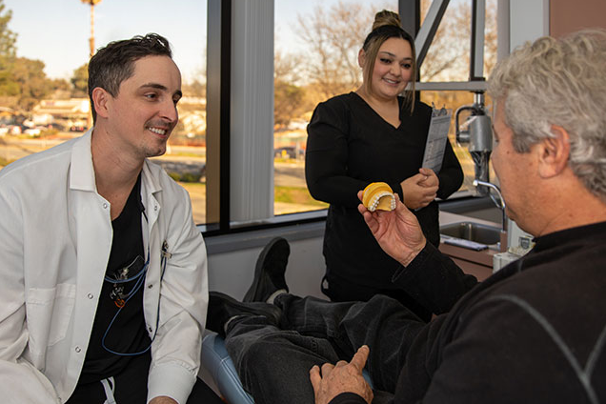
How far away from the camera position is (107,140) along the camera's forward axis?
61.4 inches

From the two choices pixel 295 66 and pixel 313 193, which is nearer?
pixel 313 193

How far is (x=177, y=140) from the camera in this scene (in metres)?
3.04

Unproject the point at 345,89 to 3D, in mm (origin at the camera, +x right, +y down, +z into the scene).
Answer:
(276, -733, 3755)

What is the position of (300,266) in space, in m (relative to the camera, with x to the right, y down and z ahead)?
(-0.01, 0.36, 3.22)

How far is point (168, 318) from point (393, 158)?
3.23 ft

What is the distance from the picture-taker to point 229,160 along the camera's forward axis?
3021 mm

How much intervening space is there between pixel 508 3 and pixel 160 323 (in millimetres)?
1698

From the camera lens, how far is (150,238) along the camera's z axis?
160 centimetres

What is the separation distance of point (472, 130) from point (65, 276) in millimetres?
1546

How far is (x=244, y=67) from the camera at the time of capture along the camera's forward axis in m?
2.99

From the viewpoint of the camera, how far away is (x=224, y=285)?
115 inches

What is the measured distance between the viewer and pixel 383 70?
2.12m

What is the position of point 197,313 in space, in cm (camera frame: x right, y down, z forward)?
(-31, 33, 170)

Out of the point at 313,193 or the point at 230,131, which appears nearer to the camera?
the point at 313,193

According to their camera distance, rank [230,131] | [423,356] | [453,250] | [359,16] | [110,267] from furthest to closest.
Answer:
[359,16] > [230,131] > [453,250] > [110,267] > [423,356]

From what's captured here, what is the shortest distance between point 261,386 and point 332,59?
8.44 feet

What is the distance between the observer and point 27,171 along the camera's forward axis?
1.42m

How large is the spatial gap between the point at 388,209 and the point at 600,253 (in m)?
0.75

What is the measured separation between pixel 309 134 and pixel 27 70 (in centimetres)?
133

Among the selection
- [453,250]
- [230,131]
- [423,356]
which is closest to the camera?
[423,356]

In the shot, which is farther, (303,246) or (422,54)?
(303,246)

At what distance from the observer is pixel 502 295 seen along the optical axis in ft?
2.65
